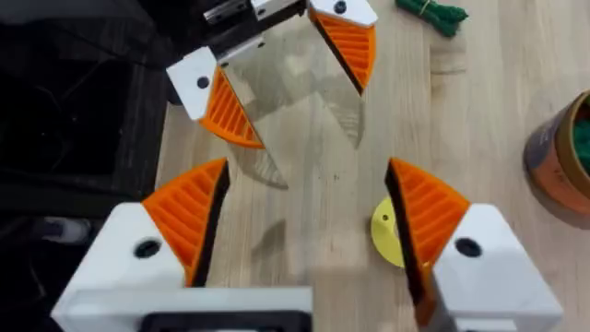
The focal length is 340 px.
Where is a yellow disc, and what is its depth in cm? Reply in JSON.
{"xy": [385, 240], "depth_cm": 39.3}
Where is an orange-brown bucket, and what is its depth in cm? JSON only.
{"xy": [554, 165], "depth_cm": 35.0}
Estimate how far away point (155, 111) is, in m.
1.277
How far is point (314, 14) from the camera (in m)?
0.288
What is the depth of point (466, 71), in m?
0.452
